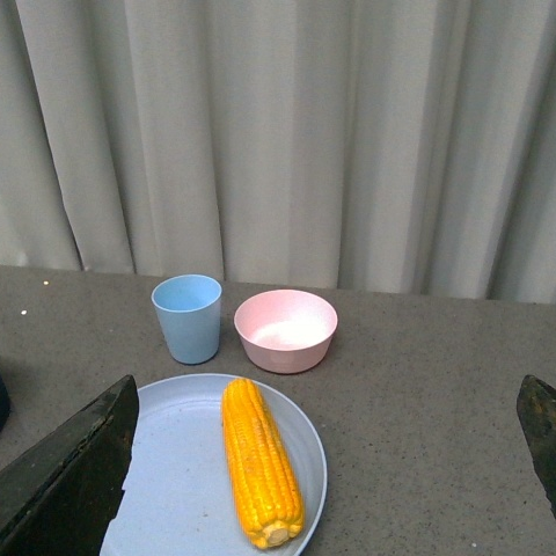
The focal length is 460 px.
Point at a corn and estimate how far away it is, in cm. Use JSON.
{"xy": [261, 475], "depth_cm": 34.9}
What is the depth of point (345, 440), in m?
0.44
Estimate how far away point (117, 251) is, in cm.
71.1
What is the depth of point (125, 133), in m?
0.62
